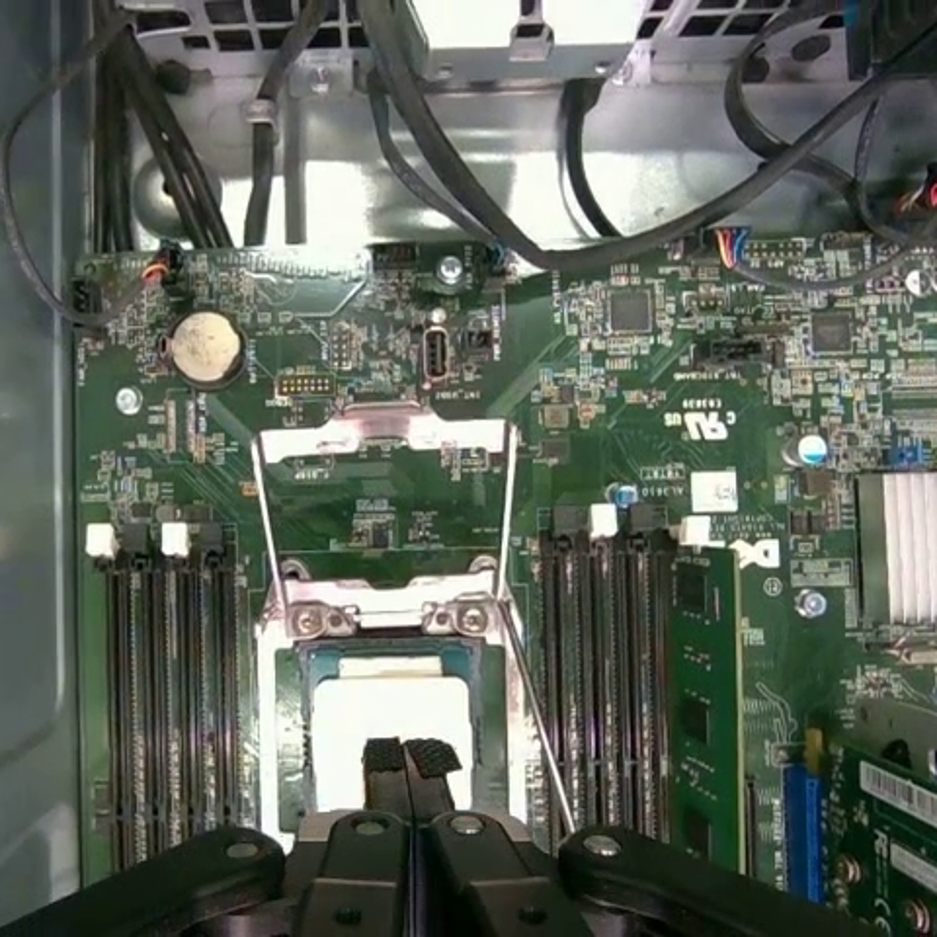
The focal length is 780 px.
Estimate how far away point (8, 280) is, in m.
0.193
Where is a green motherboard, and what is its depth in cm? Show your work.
Location: (619, 457)
Edge pixels: (79, 571), (869, 571)
Size in pixels = 869 − 79 = 790 px
True size ≈ 22.7 cm
Depth = focal length × true size ÷ size in pixels = 780 × 22.7 ÷ 790 = 22.4 cm
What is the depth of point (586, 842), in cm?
10.7
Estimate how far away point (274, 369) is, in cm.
22.6
